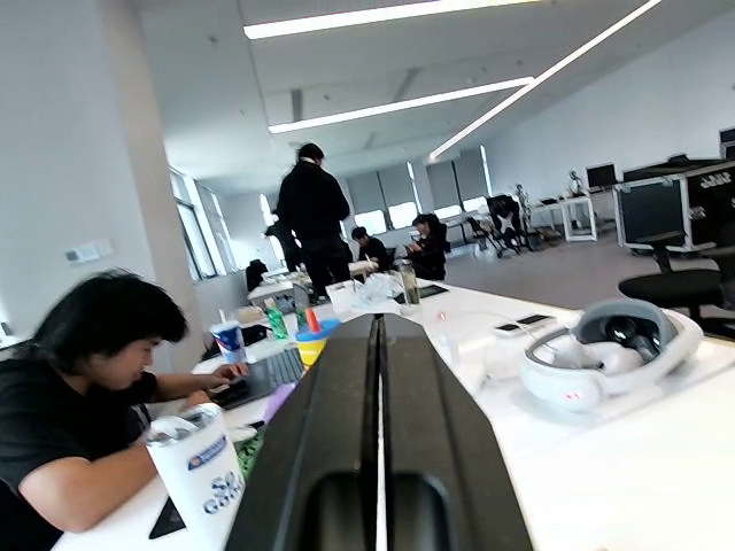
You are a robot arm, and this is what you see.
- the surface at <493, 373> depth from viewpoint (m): 0.632
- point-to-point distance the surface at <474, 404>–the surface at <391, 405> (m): 0.015
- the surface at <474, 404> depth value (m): 0.063
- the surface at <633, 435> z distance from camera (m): 0.434
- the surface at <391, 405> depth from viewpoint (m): 0.062
